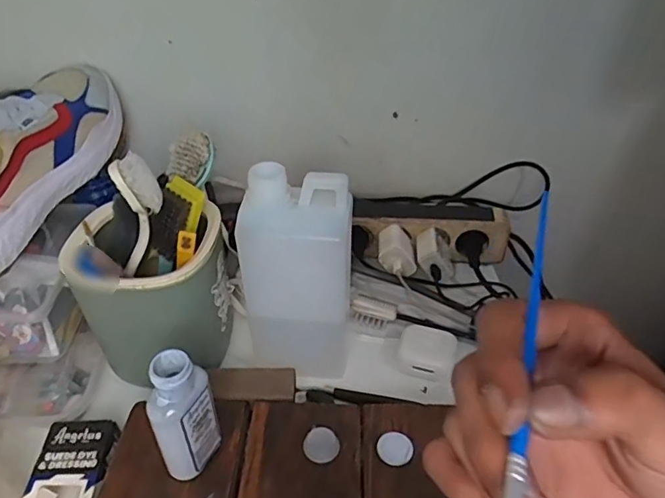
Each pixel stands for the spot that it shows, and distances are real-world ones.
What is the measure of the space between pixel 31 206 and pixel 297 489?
13.29 inches

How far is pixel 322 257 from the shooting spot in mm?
412

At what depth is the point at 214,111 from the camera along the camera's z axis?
2.211ft

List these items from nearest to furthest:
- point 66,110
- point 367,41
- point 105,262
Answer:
1. point 105,262
2. point 66,110
3. point 367,41

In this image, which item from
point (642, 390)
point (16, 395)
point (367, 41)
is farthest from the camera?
point (367, 41)

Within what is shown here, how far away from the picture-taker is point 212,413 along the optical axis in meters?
0.384

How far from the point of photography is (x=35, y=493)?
1.282 feet

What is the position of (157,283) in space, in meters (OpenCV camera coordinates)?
(-0.134, 0.027, 0.402)

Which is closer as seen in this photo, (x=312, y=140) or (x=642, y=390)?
(x=642, y=390)

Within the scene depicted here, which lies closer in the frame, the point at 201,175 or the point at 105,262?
the point at 105,262

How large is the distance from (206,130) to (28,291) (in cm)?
29.7

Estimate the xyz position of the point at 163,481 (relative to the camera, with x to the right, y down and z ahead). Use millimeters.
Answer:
(-124, 171, 386)

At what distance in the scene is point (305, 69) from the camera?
63.4cm

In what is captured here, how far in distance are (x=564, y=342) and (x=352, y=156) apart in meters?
0.528

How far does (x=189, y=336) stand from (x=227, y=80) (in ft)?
1.112

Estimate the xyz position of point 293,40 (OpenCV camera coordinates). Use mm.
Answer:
(-45, -241, 609)

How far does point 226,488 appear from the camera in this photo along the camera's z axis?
38.7 cm

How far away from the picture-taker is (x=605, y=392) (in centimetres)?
16.6

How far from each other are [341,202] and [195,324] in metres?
0.175

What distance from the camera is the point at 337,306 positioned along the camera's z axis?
44.5 centimetres

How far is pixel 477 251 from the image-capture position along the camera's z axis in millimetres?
626

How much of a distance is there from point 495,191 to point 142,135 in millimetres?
483
